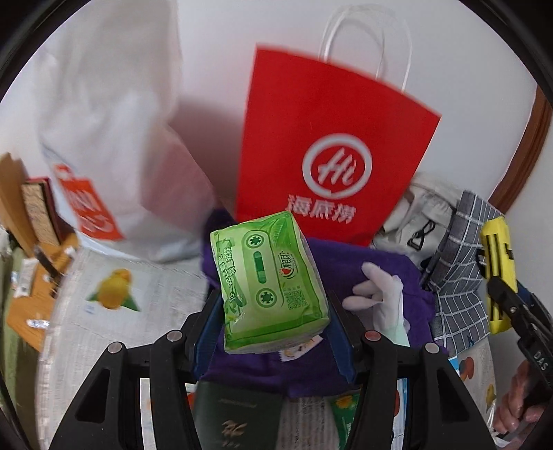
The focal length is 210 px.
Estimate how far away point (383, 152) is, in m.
0.211
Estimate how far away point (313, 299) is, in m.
0.099
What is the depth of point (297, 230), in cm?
12.1
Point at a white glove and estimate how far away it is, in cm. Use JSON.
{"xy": [380, 298], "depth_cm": 26.7}
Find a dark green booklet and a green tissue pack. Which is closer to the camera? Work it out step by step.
Dark green booklet: at (235, 419), depth ≈ 13.0 cm
Green tissue pack: at (270, 280), depth ≈ 10.4 cm
Comparison: 10.4 < 13.0
Closer to the camera: green tissue pack
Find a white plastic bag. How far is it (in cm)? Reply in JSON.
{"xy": [114, 138], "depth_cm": 11.8}
